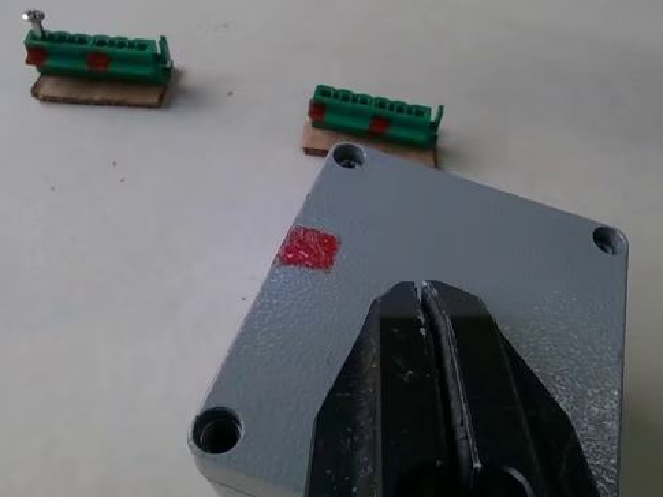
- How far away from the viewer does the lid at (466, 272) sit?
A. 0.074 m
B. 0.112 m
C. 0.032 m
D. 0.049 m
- B
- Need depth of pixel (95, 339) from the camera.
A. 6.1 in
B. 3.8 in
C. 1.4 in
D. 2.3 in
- A
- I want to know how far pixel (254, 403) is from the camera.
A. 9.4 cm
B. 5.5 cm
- A
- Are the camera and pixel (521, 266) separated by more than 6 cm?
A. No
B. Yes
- B
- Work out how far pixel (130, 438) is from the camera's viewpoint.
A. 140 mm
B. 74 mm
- A
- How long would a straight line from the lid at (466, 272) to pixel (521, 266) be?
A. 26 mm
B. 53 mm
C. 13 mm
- C
